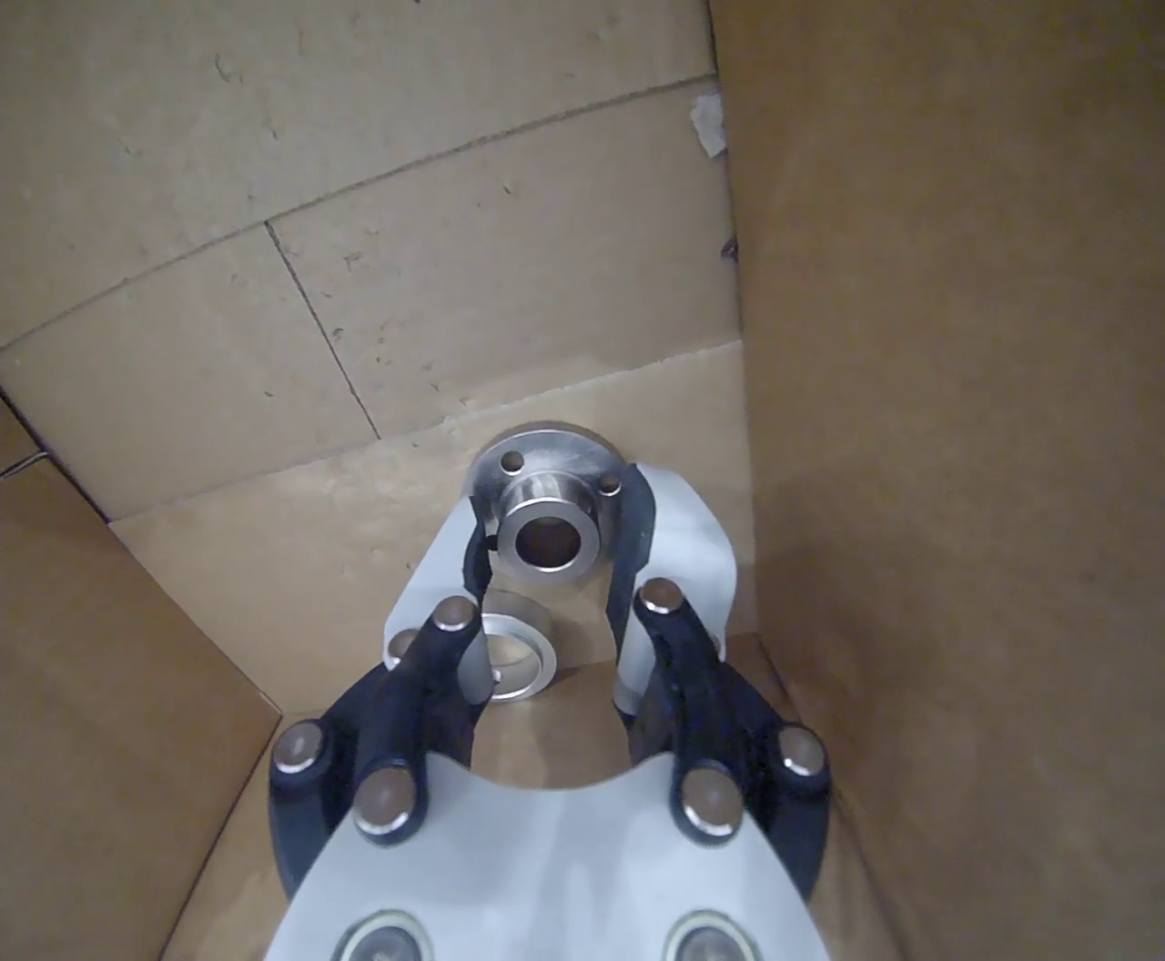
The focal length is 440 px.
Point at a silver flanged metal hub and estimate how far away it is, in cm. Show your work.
Position in the image: (548, 481)
Edge pixels: (532, 580), (551, 422)
Size in pixels = √((551 - 532)² + (580 - 422)²) = 159 px
True size ≈ 4.9 cm
Distance = focal length × true size / size in pixels = 440 × 4.9 / 159 = 13.6 cm
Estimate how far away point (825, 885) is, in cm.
10.6
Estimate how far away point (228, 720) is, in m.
0.17
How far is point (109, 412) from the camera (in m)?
0.13
